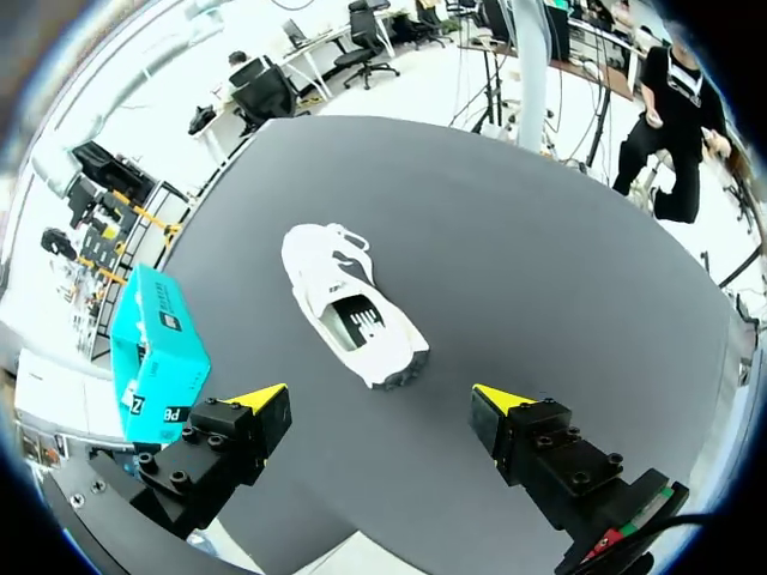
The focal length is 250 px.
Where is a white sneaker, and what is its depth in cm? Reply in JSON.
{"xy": [366, 330], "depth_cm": 30.2}
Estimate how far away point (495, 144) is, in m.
0.389
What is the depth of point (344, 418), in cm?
30.8
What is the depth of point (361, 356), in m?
0.256
